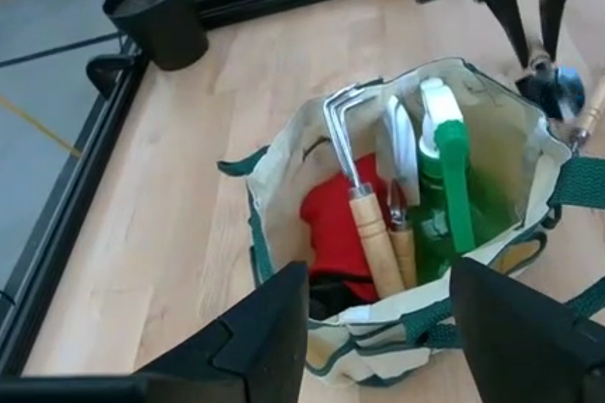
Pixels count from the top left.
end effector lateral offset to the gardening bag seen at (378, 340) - Right by 1.1 cm
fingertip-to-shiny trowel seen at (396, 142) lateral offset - Right by 2.9 cm
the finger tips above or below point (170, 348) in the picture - Above
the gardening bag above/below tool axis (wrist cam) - Down by 8.4 cm
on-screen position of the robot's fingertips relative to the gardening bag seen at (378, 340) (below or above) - Above
